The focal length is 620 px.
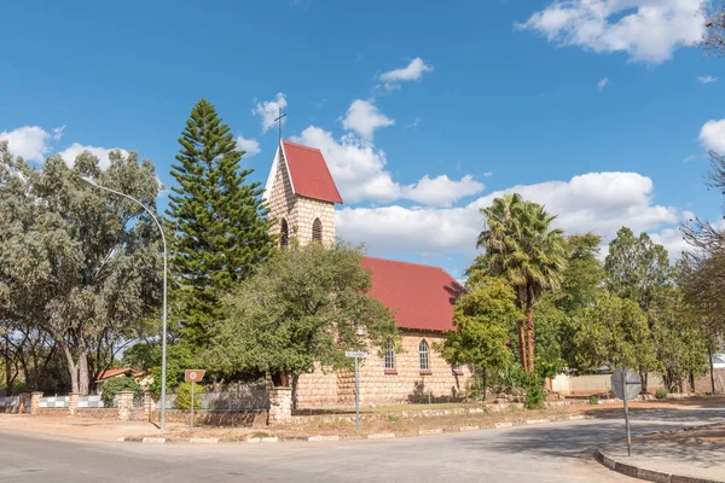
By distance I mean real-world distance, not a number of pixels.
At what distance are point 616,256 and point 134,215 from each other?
1318 inches

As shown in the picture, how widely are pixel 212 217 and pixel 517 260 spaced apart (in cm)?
1681

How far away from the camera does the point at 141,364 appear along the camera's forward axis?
5850 cm

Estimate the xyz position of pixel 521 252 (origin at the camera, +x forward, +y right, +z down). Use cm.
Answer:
(3344, 852, 62)

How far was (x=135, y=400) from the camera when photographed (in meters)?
30.3

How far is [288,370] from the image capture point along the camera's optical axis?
77.2 ft

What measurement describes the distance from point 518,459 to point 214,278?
914 inches

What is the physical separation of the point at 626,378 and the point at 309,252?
50.5 ft

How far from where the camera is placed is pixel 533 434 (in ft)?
61.9

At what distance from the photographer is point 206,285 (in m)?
33.7

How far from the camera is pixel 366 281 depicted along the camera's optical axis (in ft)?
86.5

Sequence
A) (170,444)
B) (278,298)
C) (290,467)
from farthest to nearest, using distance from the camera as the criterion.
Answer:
(278,298), (170,444), (290,467)

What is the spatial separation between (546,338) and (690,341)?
9.68m

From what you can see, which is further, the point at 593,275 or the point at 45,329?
the point at 593,275

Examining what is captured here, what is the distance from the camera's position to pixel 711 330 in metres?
17.2

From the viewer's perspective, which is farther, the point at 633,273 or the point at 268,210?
the point at 633,273

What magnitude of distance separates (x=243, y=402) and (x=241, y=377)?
24.3 feet

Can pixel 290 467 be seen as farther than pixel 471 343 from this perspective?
No

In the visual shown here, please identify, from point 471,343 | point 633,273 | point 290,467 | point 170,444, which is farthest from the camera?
point 633,273

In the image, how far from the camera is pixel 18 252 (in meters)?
32.3

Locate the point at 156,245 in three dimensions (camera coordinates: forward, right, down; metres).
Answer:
(37.00, -12.23, 0.25)

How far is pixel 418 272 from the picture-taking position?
44.3 m

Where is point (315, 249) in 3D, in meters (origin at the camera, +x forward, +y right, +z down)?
(25.84, -1.93, 0.33)
